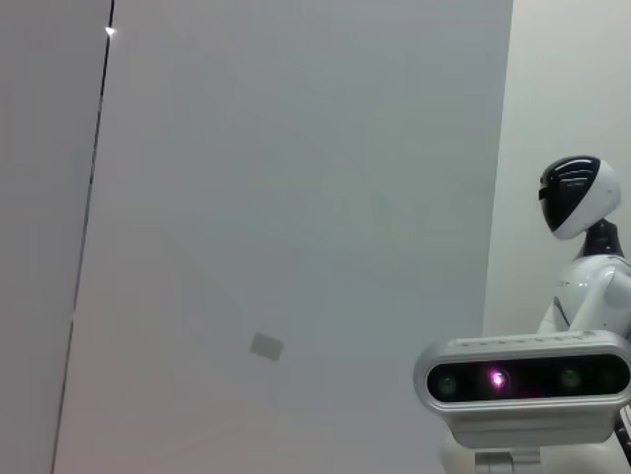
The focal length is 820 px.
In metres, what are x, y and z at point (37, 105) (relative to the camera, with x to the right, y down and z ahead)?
(-0.244, -0.116, 0.728)

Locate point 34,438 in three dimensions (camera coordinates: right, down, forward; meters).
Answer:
(-0.264, 0.189, 0.795)

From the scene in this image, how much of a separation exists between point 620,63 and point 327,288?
86.82 inches

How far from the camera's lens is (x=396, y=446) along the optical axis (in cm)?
78.6

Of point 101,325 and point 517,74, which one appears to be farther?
point 517,74

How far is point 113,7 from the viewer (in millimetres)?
834

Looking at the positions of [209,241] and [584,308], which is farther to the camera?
[584,308]

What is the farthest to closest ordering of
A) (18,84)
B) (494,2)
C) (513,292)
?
(513,292), (494,2), (18,84)

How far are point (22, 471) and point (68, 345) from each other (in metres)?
0.123

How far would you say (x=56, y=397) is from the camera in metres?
0.825

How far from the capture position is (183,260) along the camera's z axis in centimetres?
82.0

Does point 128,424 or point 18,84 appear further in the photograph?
point 128,424

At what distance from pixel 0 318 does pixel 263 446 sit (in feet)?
0.886

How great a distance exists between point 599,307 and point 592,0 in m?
1.299

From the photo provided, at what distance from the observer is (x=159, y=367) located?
0.819 meters

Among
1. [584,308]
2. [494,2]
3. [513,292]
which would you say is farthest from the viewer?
[513,292]

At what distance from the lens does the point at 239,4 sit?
0.819 meters

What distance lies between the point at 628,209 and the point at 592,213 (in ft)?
2.327

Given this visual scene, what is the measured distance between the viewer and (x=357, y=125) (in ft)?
2.630

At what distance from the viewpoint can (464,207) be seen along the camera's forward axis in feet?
2.579

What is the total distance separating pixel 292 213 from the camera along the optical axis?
0.808 meters

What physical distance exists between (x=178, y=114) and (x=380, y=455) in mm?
385

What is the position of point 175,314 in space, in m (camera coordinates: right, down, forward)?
(-0.137, 0.076, 0.819)
